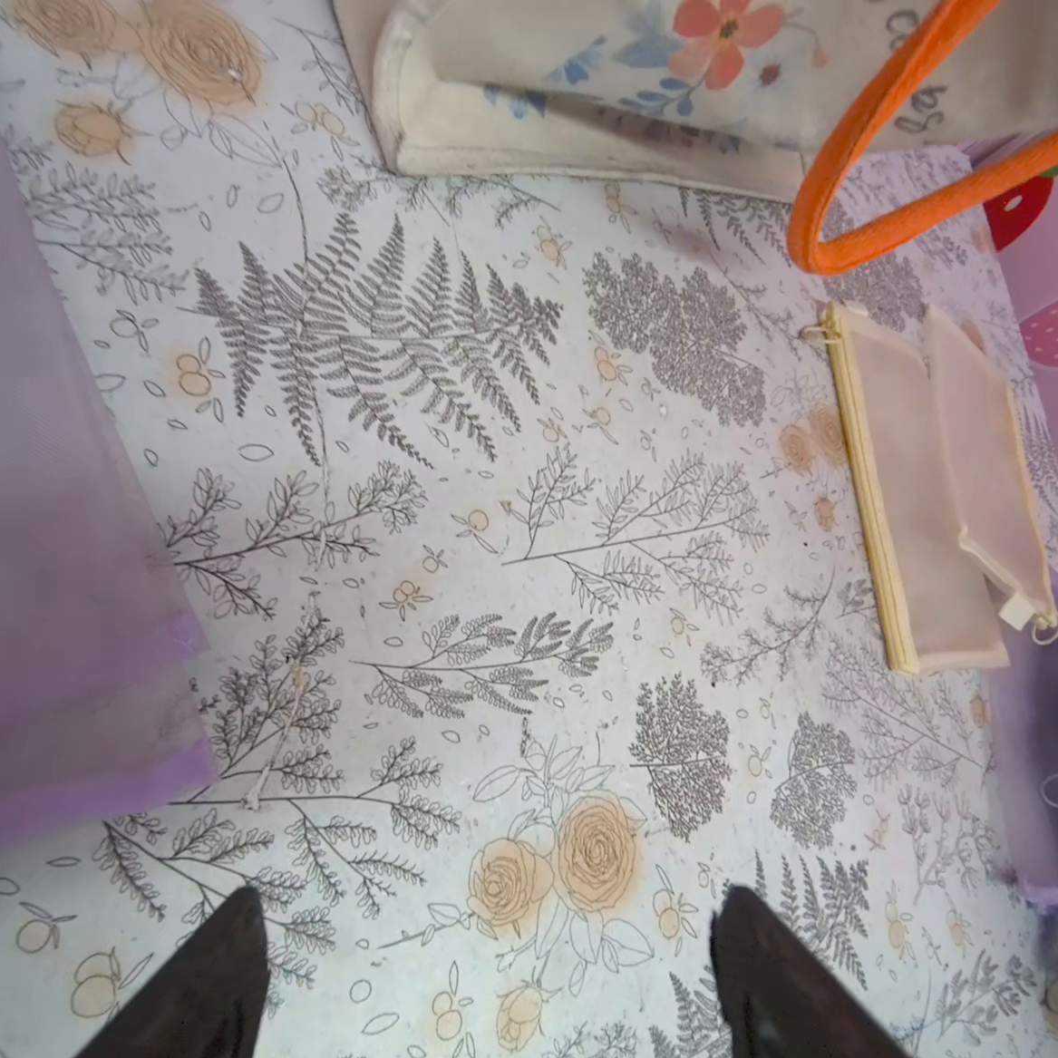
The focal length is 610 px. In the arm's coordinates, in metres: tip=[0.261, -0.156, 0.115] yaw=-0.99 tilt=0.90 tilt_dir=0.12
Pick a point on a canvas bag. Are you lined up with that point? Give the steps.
Canvas bag: at (742, 96)
Where the gripper would land if lowered straight down: (326, 843)
Offset right in the picture ≈ 0.130 m
Offset up in the picture ≈ 0.271 m
Picture right, in the arm's axes = (cos(yaw), sin(yaw)) = (cos(-0.99), sin(-0.99)) = (0.549, -0.836)
Picture up, in the arm's axes = (-sin(yaw), cos(yaw)) = (0.836, 0.549)
Move = offset right * picture right + offset up * picture up = 0.130 * (0.549, -0.836) + 0.271 * (0.836, 0.549) = (0.298, 0.040) m
New position = tip + move = (0.261, -0.156) + (0.298, 0.040) = (0.559, -0.116) m
Length of the move = sqrt(0.298^2 + 0.040^2) = 0.301 m
Lined up (within 0.02 m)? 0.301 >= 0.02, so no
